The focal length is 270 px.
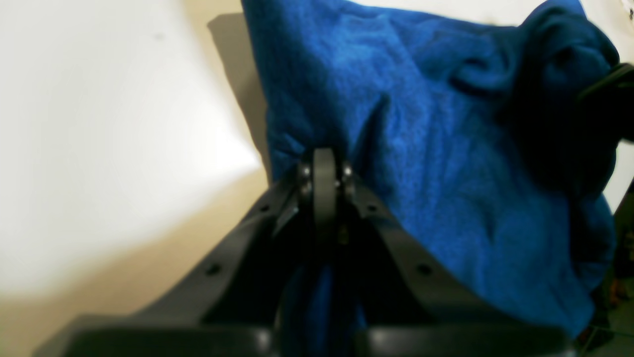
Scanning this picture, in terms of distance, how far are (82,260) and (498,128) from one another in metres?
0.251

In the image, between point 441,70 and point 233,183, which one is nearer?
point 233,183

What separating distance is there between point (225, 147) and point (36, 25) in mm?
80

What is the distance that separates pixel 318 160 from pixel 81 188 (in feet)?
0.290

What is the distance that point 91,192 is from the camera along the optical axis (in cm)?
10.0

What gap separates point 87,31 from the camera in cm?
10.4

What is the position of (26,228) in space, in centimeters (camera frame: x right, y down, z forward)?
(-10.3, 1.6, 9.1)

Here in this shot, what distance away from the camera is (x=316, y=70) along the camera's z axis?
111mm

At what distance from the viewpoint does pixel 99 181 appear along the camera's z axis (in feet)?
0.331

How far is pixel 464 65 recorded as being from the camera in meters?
0.183

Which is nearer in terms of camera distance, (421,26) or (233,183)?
(233,183)

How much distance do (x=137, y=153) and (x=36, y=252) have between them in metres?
0.047

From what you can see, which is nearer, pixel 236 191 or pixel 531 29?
pixel 236 191

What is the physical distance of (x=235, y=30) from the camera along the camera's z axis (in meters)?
0.132

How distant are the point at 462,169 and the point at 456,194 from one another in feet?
0.061

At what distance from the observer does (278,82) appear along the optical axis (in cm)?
11.8

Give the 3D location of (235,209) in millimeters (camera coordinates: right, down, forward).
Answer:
(-39, 13, 122)

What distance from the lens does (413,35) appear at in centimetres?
17.2

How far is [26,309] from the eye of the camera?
0.294 feet

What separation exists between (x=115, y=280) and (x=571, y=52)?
0.285 m

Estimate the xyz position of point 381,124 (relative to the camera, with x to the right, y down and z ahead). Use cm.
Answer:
(2.7, -2.7, 12.5)
